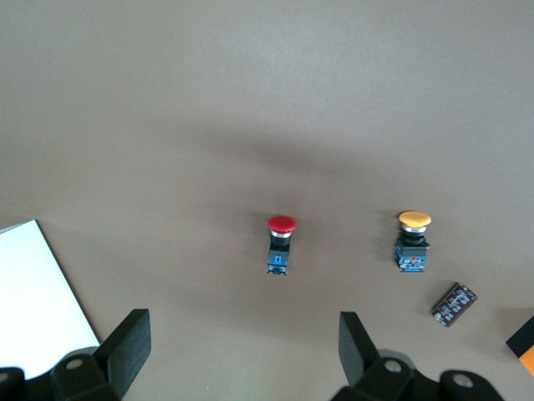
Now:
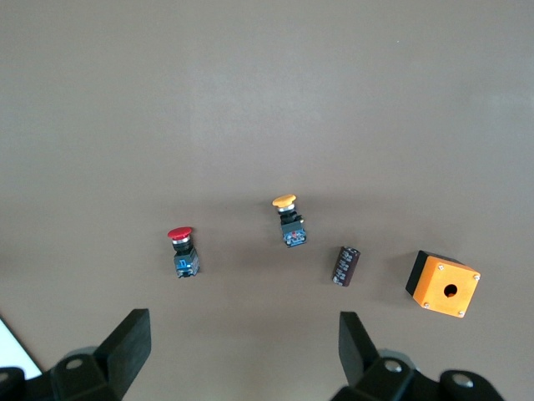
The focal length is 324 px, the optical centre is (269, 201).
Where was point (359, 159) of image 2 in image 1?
[517, 192]
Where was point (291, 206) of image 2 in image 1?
[422, 229]
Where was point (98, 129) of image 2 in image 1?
[215, 76]
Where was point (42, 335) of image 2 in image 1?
[96, 287]
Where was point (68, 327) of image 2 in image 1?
[125, 287]
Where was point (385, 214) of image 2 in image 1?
[519, 261]
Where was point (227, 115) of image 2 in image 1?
[380, 99]
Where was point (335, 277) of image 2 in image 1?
[439, 314]
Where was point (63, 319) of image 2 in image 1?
[121, 277]
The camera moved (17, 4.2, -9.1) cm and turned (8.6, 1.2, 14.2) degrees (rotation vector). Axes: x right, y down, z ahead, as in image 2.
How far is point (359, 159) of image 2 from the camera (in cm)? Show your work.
Same point in image 1: (517, 192)
Lens distortion: small
Without the rotation = (517, 192) rotated by (-8.6, -1.2, -14.2) degrees = (501, 181)
Shift in x = 501 - 359 = 142 px
Pixels from centre = 501 - 269 = 232 px
Depth = (focal length * move right - pixels from centre * move ahead) / shift = (324 * 17 - 232 * (-9.1)) / 142 = (5508 - (-2111.2)) / 142 = 7619.2 / 142 = 53.7 cm
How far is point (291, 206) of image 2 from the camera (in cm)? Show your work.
Same point in image 1: (422, 229)
Lens distortion: small
Without the rotation = (422, 229) rotated by (-8.6, -1.2, -14.2) degrees = (424, 240)
Shift in x = 424 - 291 = 133 px
Pixels from centre = 424 - 269 = 155 px
Depth = (focal length * move right - pixels from centre * move ahead) / shift = (324 * 17 - 155 * (-9.1)) / 133 = (5508 - (-1410.5)) / 133 = 6918.5 / 133 = 52.0 cm
